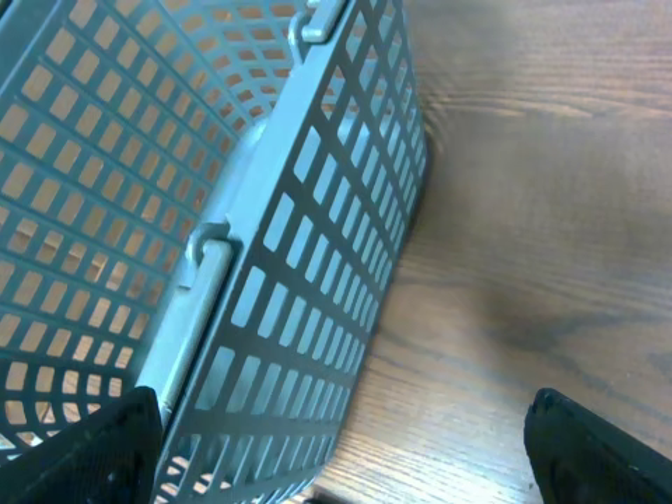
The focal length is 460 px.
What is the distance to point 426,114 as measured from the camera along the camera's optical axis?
0.493 metres

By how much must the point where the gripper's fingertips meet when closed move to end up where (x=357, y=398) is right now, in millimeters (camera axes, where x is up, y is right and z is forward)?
(-97, 20, 311)

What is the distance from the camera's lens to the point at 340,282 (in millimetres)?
284

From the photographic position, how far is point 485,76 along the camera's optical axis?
48.1cm

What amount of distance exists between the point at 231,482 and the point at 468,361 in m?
0.241

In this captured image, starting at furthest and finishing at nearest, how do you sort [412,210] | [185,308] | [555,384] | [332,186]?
[412,210] → [555,384] → [332,186] → [185,308]

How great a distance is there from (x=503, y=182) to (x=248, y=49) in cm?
27.3

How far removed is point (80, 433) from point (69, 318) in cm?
36.1

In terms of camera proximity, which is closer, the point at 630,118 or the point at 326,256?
the point at 326,256

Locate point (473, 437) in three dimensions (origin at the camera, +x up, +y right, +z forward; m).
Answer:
(-0.148, 0.110, 0.359)

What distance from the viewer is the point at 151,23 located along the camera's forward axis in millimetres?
404

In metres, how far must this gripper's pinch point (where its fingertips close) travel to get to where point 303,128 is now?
0.108

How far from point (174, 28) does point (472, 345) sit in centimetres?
39.0

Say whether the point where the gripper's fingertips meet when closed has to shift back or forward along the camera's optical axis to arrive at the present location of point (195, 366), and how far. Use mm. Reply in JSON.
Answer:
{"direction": "forward", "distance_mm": 49}

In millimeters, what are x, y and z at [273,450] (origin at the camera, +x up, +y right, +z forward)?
(-106, -33, 244)

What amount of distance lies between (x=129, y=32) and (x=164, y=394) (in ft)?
1.214

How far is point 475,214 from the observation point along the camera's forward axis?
428mm

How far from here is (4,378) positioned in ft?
1.124

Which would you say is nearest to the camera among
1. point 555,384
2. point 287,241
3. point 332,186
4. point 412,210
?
point 287,241

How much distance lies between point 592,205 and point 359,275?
0.738 feet

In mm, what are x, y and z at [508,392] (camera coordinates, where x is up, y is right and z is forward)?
(-113, 139, 362)

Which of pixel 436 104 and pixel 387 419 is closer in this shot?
pixel 387 419

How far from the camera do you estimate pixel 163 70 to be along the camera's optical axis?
42.6cm

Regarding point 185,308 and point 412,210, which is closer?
point 185,308

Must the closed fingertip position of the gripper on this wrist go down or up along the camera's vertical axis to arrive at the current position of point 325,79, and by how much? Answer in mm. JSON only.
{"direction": "up", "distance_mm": 101}

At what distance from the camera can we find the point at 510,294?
389mm

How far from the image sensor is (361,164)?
0.267 m
